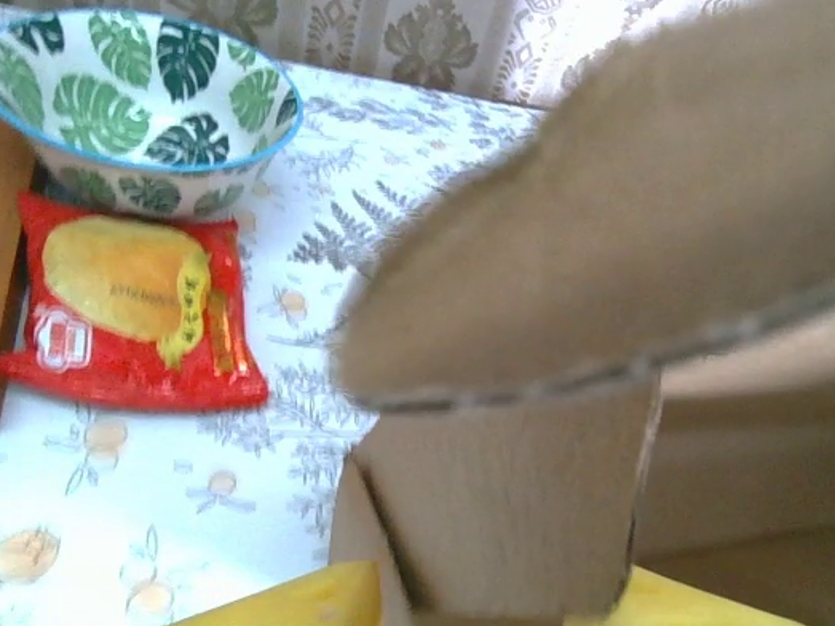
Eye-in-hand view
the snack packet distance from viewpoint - 22.4 centimetres
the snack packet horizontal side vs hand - left
